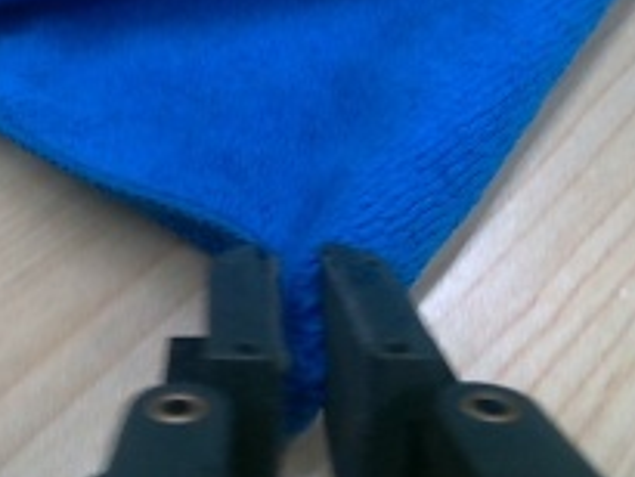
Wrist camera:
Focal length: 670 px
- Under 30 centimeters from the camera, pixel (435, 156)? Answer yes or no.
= Yes.
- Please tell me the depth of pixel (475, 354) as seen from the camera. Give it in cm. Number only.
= 12.4
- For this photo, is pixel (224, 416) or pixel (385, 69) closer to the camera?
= pixel (224, 416)
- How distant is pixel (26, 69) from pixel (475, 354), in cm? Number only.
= 11.6
